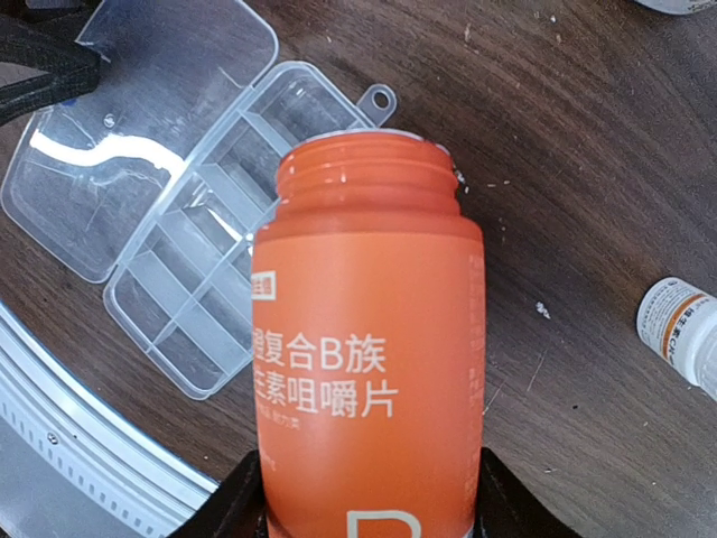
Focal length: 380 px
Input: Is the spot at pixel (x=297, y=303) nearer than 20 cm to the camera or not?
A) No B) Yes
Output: B
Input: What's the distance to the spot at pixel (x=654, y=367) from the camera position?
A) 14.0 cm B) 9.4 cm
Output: A
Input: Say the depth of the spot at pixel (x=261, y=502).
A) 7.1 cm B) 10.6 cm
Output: A
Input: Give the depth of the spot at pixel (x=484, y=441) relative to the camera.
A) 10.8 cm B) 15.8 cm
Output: B
